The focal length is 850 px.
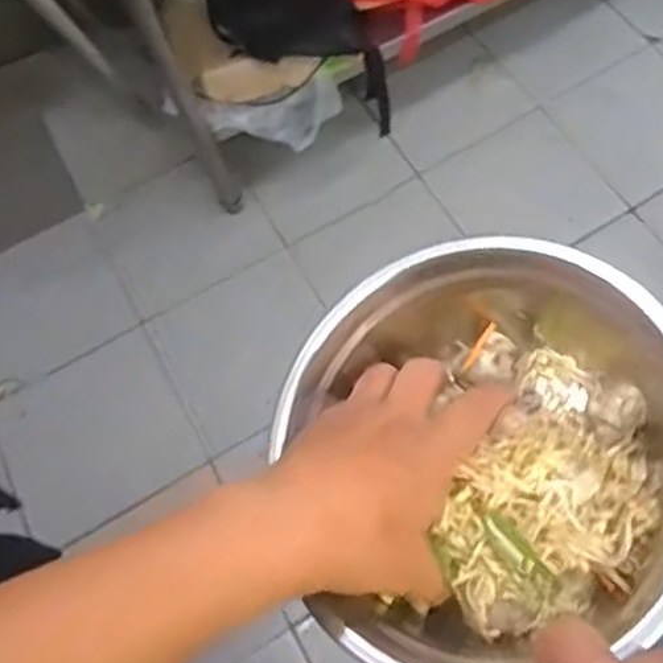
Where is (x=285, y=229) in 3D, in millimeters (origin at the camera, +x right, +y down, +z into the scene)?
(-93, -215, 1781)

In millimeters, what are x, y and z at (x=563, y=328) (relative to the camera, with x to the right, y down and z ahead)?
(183, -3, 665)

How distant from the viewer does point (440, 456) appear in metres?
0.446

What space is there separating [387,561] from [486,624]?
6.4 cm

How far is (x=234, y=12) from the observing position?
141.6 centimetres

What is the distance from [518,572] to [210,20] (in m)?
1.319

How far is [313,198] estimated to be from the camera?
1.767 metres

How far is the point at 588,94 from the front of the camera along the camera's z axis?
5.816ft

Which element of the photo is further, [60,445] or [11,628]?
[60,445]

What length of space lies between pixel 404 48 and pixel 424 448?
4.361 feet

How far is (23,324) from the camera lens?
1.692 m

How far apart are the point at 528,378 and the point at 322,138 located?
1279 millimetres

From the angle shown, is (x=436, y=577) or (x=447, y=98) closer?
(x=436, y=577)

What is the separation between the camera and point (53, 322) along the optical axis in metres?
1.665

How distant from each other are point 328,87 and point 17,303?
2.373ft

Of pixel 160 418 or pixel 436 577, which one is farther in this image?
pixel 160 418

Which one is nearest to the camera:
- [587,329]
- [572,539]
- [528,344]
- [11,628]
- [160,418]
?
[11,628]

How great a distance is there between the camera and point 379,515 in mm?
418

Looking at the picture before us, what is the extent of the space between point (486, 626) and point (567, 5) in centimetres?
177.0

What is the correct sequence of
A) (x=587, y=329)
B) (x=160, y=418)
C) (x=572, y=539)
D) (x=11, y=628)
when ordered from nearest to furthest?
(x=11, y=628) → (x=572, y=539) → (x=587, y=329) → (x=160, y=418)

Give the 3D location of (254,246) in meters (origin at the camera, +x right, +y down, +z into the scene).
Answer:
(-0.158, -0.180, 1.785)

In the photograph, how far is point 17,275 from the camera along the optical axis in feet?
5.677

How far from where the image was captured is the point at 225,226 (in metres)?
1.738
